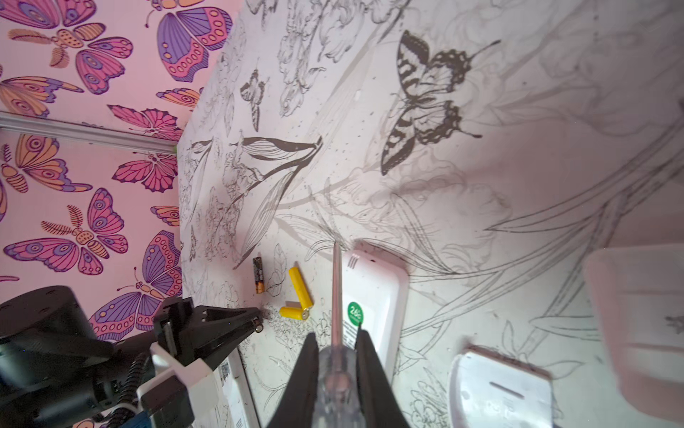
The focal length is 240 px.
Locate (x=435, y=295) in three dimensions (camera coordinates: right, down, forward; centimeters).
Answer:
(6.2, 5.0, 15.0)

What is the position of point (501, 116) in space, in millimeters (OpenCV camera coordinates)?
(86, -45, 125)

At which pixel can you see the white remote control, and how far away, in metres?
(377, 282), 0.161 metres

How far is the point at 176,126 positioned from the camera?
2.318 ft

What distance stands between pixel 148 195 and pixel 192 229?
0.265 metres

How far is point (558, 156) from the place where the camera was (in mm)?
109

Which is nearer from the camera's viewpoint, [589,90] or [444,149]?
[589,90]

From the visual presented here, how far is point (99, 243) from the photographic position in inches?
24.77

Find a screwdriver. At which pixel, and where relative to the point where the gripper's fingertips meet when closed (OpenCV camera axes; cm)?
(332, 374), offset (0.0, -0.5, -2.3)

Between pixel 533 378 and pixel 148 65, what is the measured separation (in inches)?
28.14

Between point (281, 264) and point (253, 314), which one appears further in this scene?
point (253, 314)

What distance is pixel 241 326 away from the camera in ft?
0.988

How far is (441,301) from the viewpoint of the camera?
0.480ft

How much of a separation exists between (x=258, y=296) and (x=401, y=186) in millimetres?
254

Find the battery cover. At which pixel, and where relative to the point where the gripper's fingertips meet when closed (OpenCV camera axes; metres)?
[496, 385], offset (0.084, 0.035, 0.031)

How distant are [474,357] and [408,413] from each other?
6.6cm

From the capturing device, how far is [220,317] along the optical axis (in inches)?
12.15

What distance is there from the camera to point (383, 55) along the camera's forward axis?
0.179 meters

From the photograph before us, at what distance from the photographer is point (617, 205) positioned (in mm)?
96

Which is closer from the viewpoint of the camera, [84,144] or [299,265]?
[299,265]
